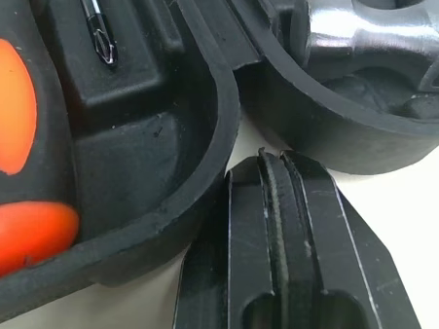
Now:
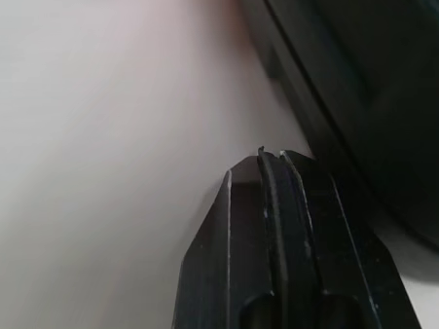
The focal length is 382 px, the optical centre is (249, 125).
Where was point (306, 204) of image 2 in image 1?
on the gripper
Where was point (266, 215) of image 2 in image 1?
on the gripper
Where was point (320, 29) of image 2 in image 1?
moved
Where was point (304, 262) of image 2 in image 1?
on the gripper
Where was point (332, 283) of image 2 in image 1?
on the gripper
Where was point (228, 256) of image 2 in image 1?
on the gripper
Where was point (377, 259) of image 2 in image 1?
on the gripper
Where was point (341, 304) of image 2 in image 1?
on the gripper
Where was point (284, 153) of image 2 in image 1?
on the gripper
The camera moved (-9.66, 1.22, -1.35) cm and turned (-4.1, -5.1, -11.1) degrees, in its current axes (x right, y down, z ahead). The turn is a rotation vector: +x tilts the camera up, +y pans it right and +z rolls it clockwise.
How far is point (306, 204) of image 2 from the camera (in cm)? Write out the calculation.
In image 1: it moves with the camera, so can't triangulate
Depth ≈ 6.7 cm
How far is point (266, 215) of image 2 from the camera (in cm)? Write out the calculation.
In image 1: it moves with the camera, so can't triangulate
Depth ≈ 6.5 cm
